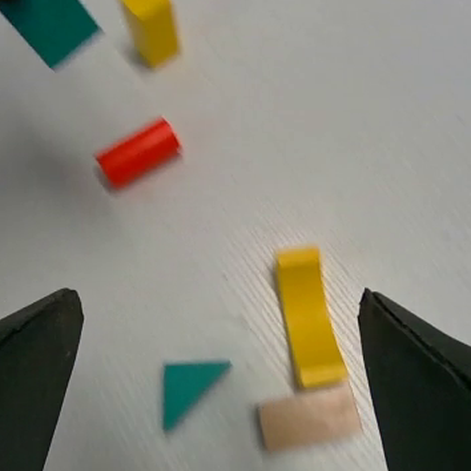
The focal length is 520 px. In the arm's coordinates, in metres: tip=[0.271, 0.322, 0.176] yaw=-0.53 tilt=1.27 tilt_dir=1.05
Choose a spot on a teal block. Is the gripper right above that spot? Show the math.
Teal block: pixel (49, 17)
Going straight down, the gripper lands at: (238, 377)
Offset right in the picture: about -0.065 m
Offset up in the picture: about 0.108 m
Picture right, in the arm's axes = (cos(yaw), sin(yaw)) = (cos(-0.53), sin(-0.53)) = (0.863, -0.506)
Picture up, in the arm's axes = (-sin(yaw), cos(yaw)) = (0.506, 0.863)
Move = offset right * picture right + offset up * picture up = -0.065 * (0.863, -0.506) + 0.108 * (0.506, 0.863) = (-0.001, 0.126) m
Target = tip + move = (0.271, 0.322) + (-0.001, 0.126) = (0.270, 0.448) m
Length of the move = sqrt((-0.001)^2 + 0.126^2) = 0.126 m
Lined up (within 0.02 m)? 0.126 >= 0.02, so no
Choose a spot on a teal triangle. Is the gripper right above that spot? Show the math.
Teal triangle: pixel (189, 381)
Going straight down, the gripper lands at: (238, 377)
Offset right in the picture: about -0.024 m
Offset up in the picture: about -0.005 m
Picture right, in the arm's axes = (cos(yaw), sin(yaw)) = (cos(-0.53), sin(-0.53)) = (0.863, -0.506)
Picture up, in the arm's axes = (-sin(yaw), cos(yaw)) = (0.506, 0.863)
Move = offset right * picture right + offset up * picture up = -0.024 * (0.863, -0.506) + (-0.005) * (0.506, 0.863) = (-0.023, 0.008) m
Target = tip + move = (0.271, 0.322) + (-0.023, 0.008) = (0.248, 0.330) m
Length of the move = sqrt((-0.023)^2 + 0.008^2) = 0.024 m
Lined up (within 0.02 m)? 0.024 >= 0.02, so no
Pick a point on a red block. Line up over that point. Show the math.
Red block: pixel (151, 145)
Going straight down, the gripper lands at: (238, 377)
Offset right in the picture: about -0.054 m
Offset up in the picture: about 0.138 m
Picture right, in the arm's axes = (cos(yaw), sin(yaw)) = (cos(-0.53), sin(-0.53)) = (0.863, -0.506)
Picture up, in the arm's axes = (-sin(yaw), cos(yaw)) = (0.506, 0.863)
Move = offset right * picture right + offset up * picture up = -0.054 * (0.863, -0.506) + 0.138 * (0.506, 0.863) = (0.023, 0.146) m
Target = tip + move = (0.271, 0.322) + (0.023, 0.146) = (0.294, 0.468) m
Length of the move = sqrt(0.023^2 + 0.146^2) = 0.148 m
Lined up before the move (within 0.02 m)? 0.148 >= 0.02, so no
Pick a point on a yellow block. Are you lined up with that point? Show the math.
Yellow block: pixel (318, 365)
Going straight down, the gripper lands at: (238, 377)
Offset right in the picture: about 0.043 m
Offset up in the picture: about 0.004 m
Picture right, in the arm's axes = (cos(yaw), sin(yaw)) = (cos(-0.53), sin(-0.53)) = (0.863, -0.506)
Picture up, in the arm's axes = (-sin(yaw), cos(yaw)) = (0.506, 0.863)
Move = offset right * picture right + offset up * picture up = 0.043 * (0.863, -0.506) + 0.004 * (0.506, 0.863) = (0.039, -0.018) m
Target = tip + move = (0.271, 0.322) + (0.039, -0.018) = (0.310, 0.304) m
Length of the move = sqrt(0.039^2 + (-0.018)^2) = 0.043 m
Lined up (within 0.02 m)? 0.043 >= 0.02, so no
